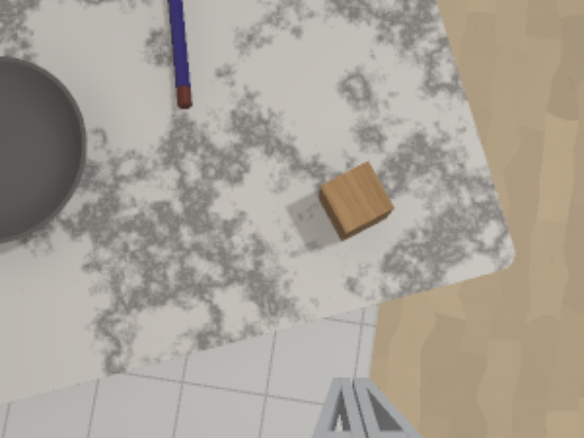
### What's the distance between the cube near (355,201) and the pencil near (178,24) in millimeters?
169 mm

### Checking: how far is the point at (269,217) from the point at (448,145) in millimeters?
125 mm

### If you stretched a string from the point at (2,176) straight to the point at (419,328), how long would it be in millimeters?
801 mm

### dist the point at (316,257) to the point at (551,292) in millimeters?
809 mm

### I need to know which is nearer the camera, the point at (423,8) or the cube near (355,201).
the cube near (355,201)

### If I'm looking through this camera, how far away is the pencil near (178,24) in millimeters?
399 mm

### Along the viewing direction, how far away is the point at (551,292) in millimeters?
1046 mm

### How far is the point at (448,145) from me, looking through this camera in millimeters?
392 mm

